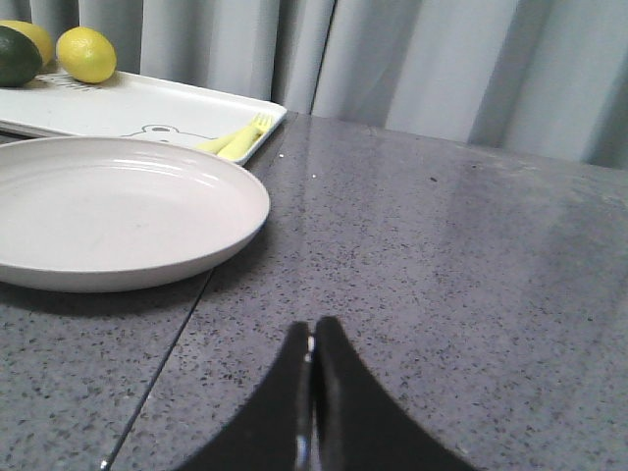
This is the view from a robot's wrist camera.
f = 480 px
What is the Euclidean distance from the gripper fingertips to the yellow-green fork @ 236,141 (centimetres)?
39.8 centimetres
